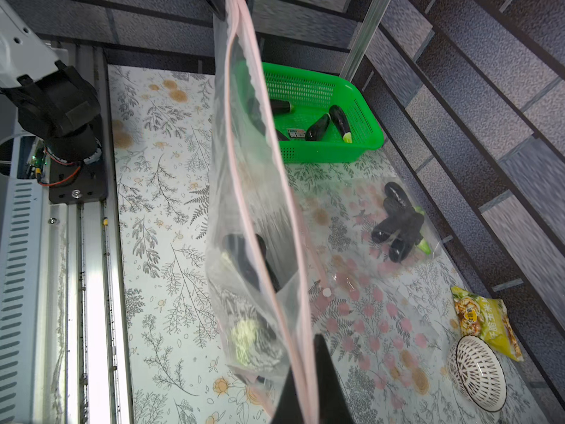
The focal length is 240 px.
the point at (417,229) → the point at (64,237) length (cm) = 68.0
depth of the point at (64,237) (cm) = 40.3
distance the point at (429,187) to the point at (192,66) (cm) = 76.3
